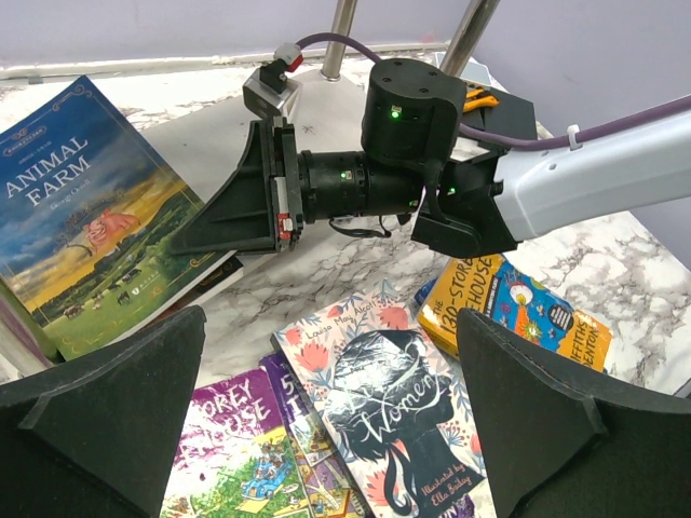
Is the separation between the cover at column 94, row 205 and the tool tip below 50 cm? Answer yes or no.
yes
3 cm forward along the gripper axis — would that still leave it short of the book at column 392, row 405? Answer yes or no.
yes
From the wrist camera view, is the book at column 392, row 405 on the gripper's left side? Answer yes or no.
no
